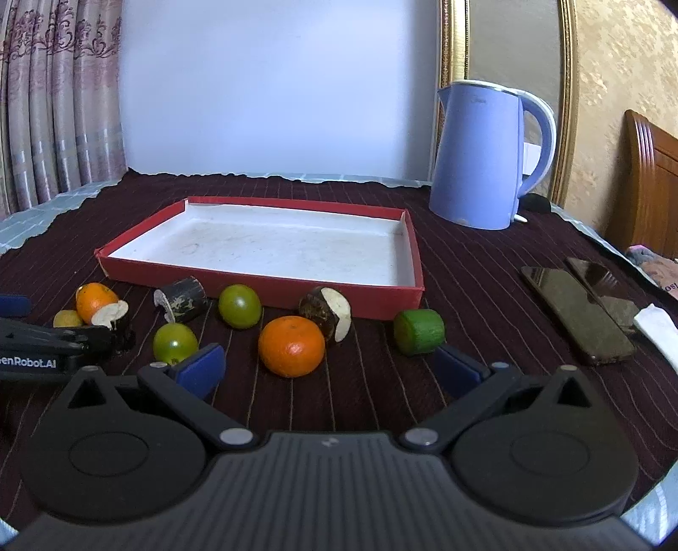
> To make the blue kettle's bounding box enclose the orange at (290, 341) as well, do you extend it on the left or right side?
left
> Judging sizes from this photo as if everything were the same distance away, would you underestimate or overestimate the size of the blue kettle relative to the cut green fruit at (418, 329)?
underestimate
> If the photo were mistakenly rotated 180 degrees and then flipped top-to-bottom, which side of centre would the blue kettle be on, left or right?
left
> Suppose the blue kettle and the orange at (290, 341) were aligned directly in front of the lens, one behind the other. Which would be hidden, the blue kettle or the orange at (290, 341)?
the blue kettle
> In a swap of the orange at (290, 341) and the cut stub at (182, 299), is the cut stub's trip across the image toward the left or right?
right
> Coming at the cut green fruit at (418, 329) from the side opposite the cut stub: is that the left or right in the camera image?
right
